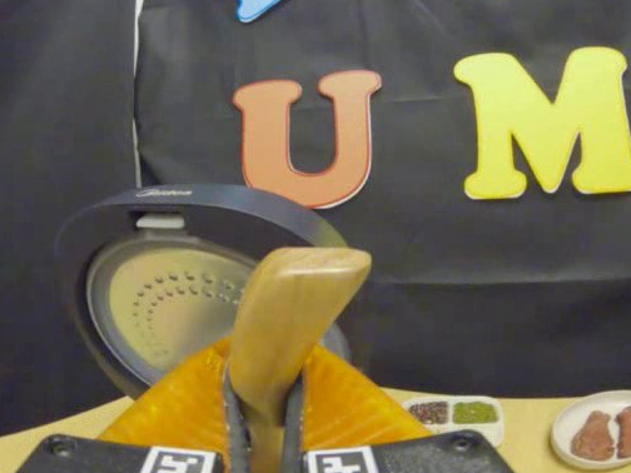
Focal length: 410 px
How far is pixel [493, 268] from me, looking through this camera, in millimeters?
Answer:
667 millimeters
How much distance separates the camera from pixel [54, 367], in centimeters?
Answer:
74.9 centimeters
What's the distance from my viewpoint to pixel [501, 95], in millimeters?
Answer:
627 millimeters
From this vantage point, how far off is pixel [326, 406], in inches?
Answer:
4.0 inches
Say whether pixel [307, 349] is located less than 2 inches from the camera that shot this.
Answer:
no
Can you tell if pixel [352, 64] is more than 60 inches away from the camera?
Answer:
no
